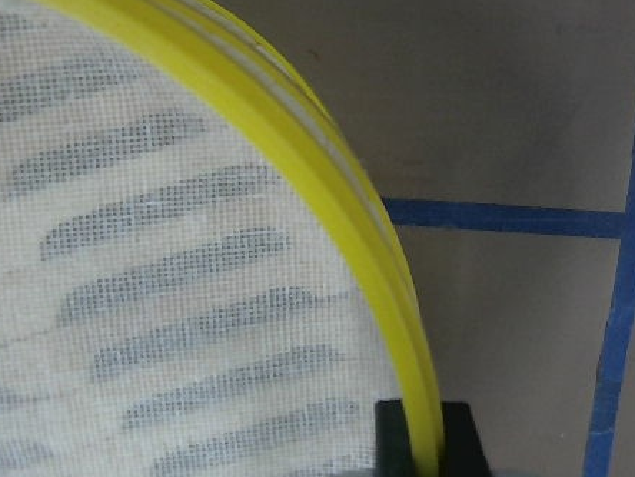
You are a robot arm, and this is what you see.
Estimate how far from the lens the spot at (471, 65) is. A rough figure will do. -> 0.22 m
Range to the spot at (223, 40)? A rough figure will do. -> 0.12 m
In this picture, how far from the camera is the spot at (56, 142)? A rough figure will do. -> 0.15 m
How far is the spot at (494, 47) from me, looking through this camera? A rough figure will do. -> 0.22 m
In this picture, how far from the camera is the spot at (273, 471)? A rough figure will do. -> 0.17 m
